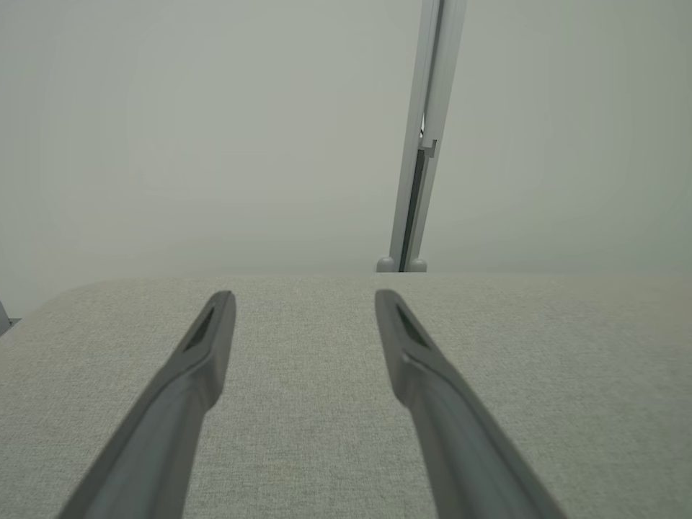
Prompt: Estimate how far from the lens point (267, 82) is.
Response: around 657 mm

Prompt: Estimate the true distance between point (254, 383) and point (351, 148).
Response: around 559 mm

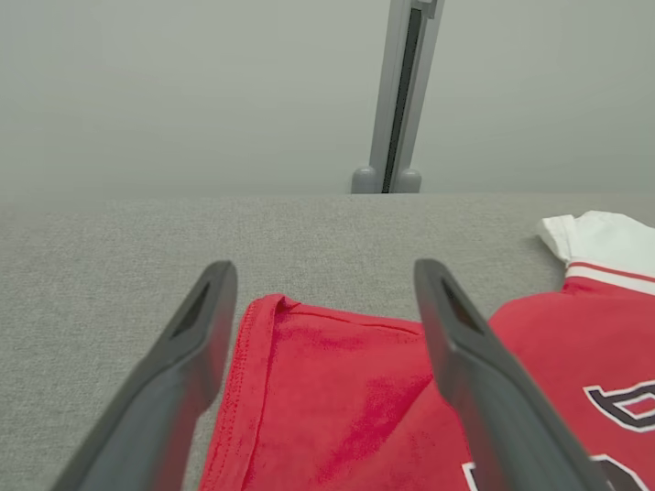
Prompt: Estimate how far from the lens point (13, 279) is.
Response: around 290 mm

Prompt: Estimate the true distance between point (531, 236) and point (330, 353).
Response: around 213 mm

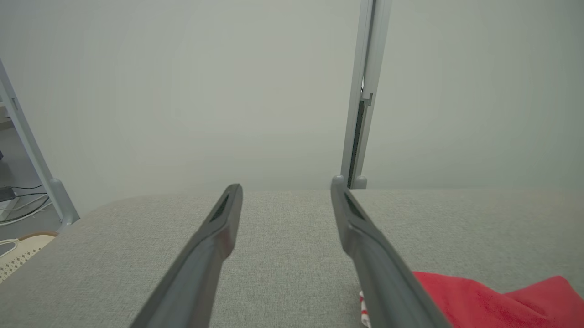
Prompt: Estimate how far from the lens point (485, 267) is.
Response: around 250 mm

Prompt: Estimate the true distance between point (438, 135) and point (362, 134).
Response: around 239 mm

